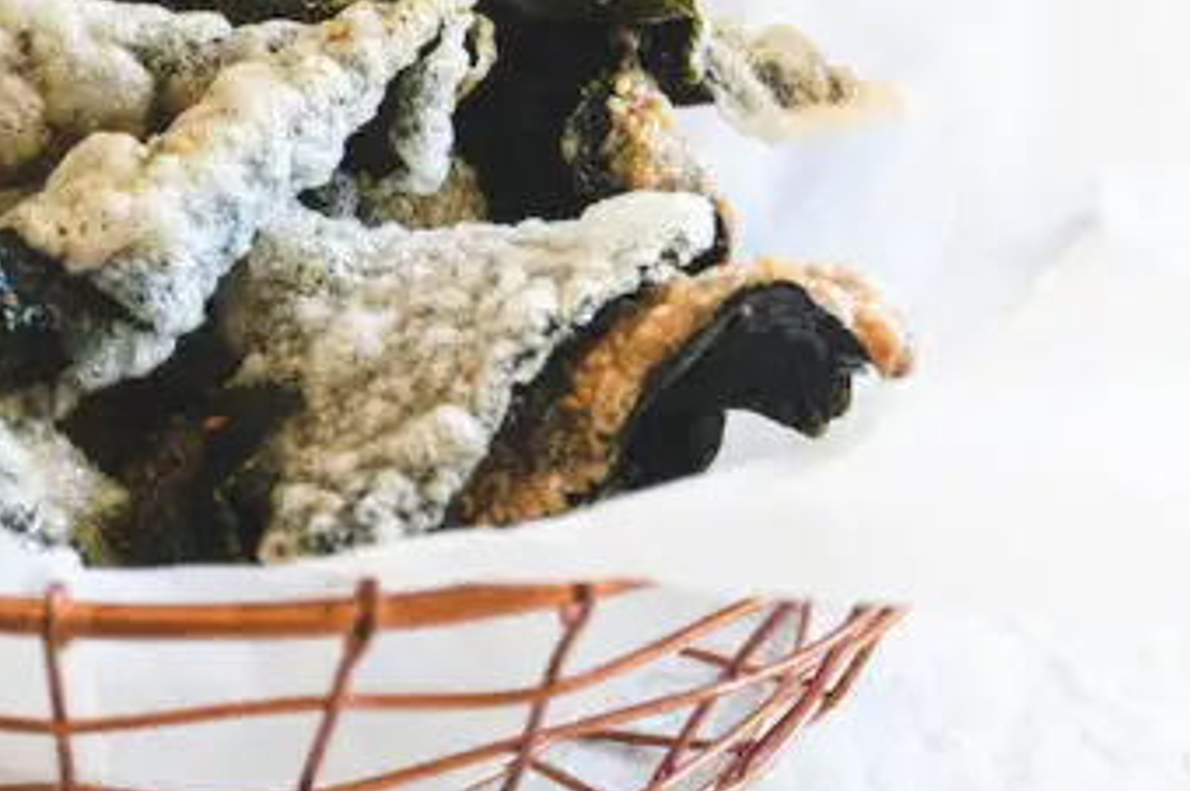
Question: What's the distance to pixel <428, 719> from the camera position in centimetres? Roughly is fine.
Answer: 48 cm

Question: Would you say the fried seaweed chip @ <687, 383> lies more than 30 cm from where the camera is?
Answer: yep

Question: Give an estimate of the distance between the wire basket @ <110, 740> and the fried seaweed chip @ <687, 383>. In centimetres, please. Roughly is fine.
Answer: 8 cm

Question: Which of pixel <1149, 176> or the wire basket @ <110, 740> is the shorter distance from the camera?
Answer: the wire basket @ <110, 740>

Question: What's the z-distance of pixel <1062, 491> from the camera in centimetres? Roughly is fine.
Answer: 46 cm

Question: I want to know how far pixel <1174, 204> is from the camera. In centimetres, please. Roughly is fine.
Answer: 53 cm

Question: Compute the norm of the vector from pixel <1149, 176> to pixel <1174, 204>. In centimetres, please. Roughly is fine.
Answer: 1 cm

